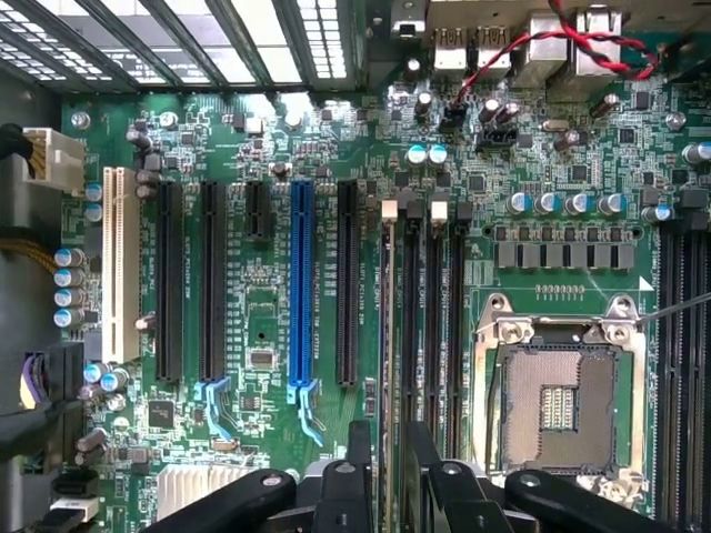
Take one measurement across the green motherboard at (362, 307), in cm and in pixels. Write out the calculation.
Physical size ≈ 23.8 cm
Opposite edges: (135, 318), (656, 293)
Apparent size = √((656 − 135)² + (318 − 293)²) = 522 px
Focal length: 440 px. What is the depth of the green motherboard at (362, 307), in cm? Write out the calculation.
Distance from the camera = focal length × physical size ÷ apparent size = 440 × 23.8 ÷ 522 = 20.1 cm
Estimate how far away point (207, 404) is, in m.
0.189
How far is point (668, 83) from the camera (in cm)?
19.4
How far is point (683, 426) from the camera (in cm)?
19.4
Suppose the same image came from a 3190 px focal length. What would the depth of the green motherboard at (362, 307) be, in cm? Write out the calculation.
Distance from the camera = focal length × physical size ÷ apparent size = 3190 × 23.8 ÷ 522 = 145.4 cm
